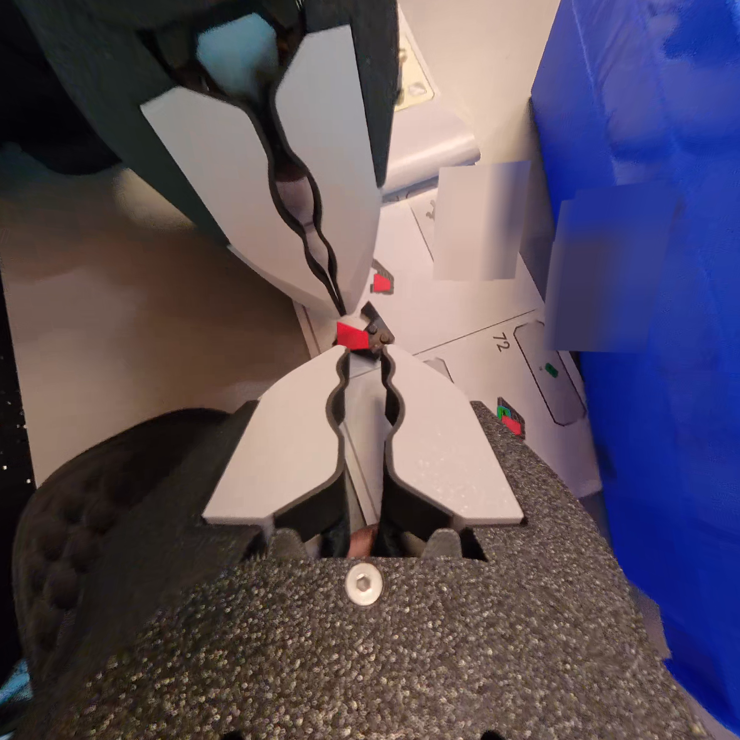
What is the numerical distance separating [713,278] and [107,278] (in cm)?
26.9

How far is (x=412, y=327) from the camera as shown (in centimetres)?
16.7

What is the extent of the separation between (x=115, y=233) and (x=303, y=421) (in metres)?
0.20

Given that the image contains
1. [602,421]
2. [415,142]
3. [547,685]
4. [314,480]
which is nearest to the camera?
[547,685]

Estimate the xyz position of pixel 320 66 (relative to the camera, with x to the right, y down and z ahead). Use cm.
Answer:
(-1.4, -8.6, 8.8)

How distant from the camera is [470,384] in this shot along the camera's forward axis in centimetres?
16.0

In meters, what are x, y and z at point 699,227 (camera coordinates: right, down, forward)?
(0.092, -0.040, 0.086)

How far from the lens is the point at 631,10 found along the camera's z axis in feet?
0.34

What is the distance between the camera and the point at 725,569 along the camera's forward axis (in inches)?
3.46

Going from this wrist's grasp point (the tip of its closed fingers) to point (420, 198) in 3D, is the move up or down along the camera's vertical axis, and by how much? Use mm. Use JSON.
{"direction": "up", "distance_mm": 90}

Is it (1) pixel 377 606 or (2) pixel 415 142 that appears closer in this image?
(1) pixel 377 606

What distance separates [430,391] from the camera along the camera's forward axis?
0.327ft

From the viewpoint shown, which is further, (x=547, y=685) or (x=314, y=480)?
(x=314, y=480)

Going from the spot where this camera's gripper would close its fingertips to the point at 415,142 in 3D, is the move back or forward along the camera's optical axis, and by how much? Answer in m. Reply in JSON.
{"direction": "forward", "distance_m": 0.033}

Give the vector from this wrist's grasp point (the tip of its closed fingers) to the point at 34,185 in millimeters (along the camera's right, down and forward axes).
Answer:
(-211, -109, 52)

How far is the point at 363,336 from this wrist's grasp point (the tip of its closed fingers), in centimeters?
1.7

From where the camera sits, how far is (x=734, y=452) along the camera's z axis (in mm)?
82

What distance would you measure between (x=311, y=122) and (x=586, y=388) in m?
0.16

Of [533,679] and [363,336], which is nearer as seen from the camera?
[533,679]

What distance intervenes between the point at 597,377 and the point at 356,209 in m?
0.13

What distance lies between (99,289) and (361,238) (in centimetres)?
16.7

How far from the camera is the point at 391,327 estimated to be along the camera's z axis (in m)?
0.17

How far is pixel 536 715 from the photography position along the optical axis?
3.8 centimetres

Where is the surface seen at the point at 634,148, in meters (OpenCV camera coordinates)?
(0.092, -0.077, 0.108)

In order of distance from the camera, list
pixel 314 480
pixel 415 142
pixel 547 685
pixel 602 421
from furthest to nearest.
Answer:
pixel 415 142, pixel 602 421, pixel 314 480, pixel 547 685

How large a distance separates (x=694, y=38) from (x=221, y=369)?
20.8 centimetres

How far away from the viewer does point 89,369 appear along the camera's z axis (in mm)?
174
